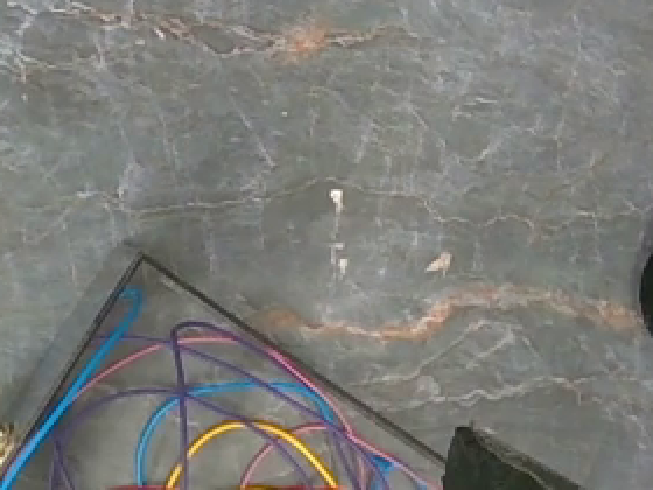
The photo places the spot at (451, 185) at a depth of 35.5 cm.
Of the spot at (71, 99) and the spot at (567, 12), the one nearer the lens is the spot at (71, 99).
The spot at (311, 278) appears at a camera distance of 33.9 cm.
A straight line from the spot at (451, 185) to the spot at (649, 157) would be 8.4 cm long.
